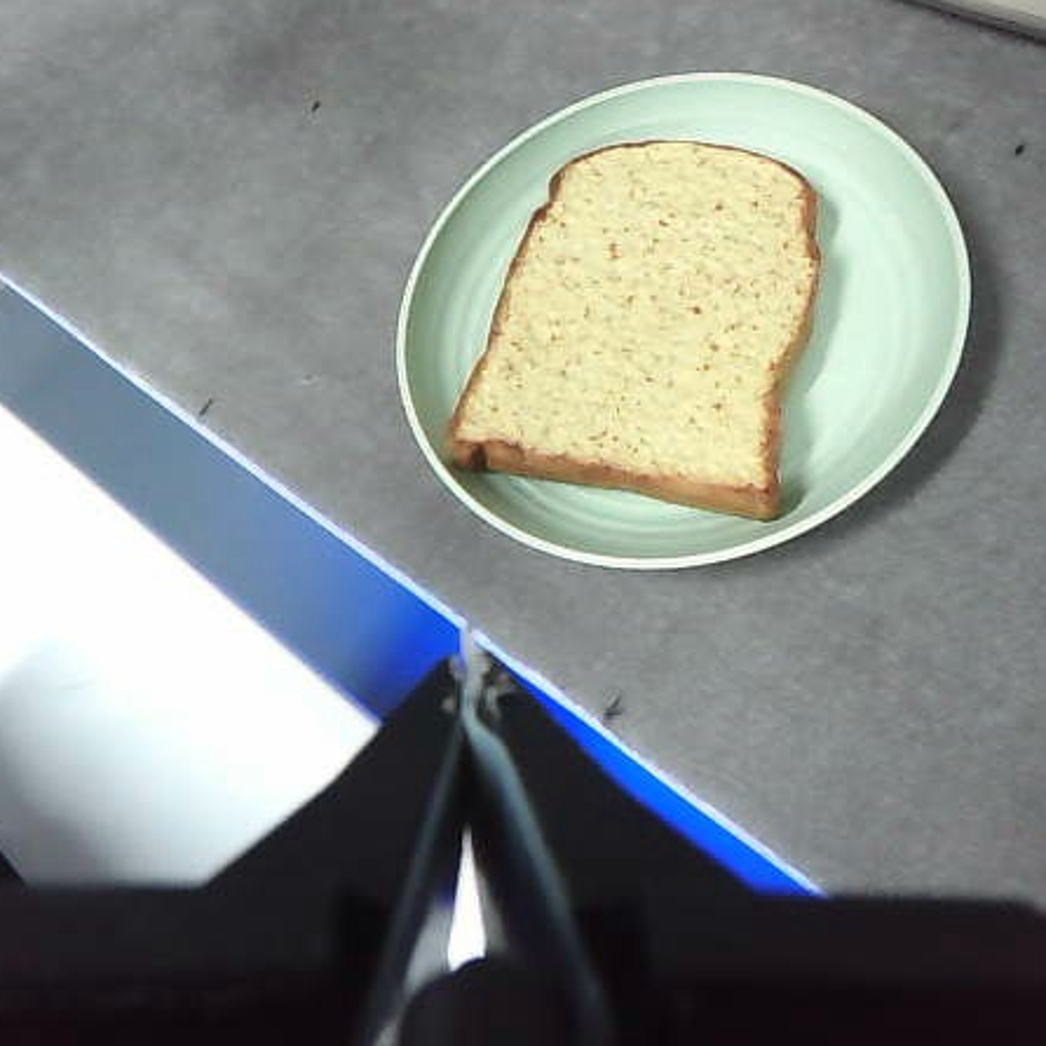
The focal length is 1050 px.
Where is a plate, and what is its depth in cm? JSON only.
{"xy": [871, 378], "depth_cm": 36.1}
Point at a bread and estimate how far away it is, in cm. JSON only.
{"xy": [653, 317], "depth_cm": 37.4}
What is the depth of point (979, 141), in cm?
38.4
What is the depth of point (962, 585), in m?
0.331
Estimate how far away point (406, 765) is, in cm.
9.9
